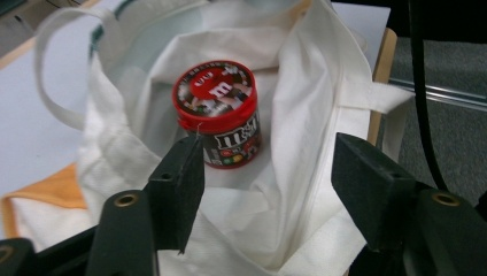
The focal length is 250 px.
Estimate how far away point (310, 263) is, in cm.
12.6
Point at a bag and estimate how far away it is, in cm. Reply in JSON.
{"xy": [299, 98], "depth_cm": 19.8}
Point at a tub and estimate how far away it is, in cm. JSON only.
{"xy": [218, 113], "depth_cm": 17.3}
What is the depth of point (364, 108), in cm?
21.6
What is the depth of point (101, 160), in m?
0.123
